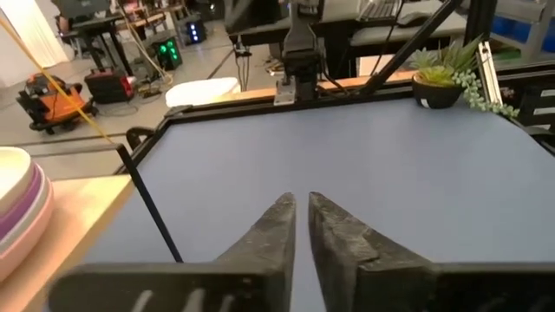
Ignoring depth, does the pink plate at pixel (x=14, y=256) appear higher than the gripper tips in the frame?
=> No
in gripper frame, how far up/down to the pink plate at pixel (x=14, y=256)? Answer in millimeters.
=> Down: 64mm
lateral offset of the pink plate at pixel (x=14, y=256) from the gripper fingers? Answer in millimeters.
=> Left: 180mm
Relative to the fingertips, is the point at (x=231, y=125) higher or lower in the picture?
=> Higher
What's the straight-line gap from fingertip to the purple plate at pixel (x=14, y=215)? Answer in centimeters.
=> 19.7cm
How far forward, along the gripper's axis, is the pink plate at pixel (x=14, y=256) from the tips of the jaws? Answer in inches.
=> 1.9in
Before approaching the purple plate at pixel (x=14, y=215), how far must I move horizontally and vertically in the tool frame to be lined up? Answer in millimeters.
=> Left: 183mm, then down: 41mm
